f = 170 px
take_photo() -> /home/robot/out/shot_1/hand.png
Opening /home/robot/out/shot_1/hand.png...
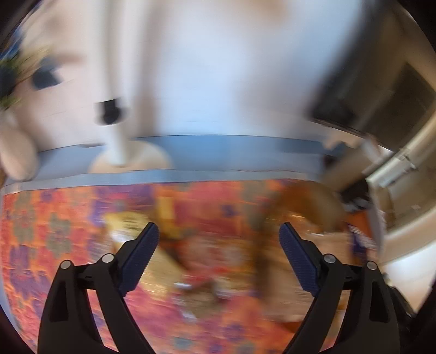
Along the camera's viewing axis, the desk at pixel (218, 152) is 348 millimetres out.
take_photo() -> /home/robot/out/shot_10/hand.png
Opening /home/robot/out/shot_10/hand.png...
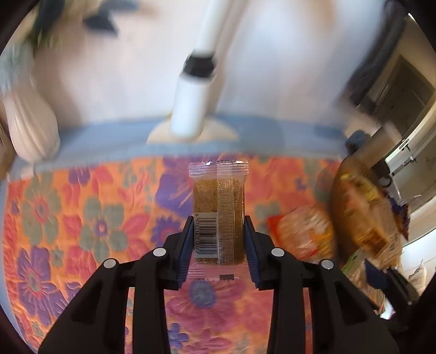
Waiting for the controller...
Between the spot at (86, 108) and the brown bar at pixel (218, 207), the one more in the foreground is the brown bar at pixel (218, 207).
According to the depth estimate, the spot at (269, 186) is 245 millimetres from the camera.
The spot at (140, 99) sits 234 millimetres from the camera.
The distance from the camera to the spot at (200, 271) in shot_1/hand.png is 198 millimetres.
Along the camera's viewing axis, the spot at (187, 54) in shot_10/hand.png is 193 millimetres out.
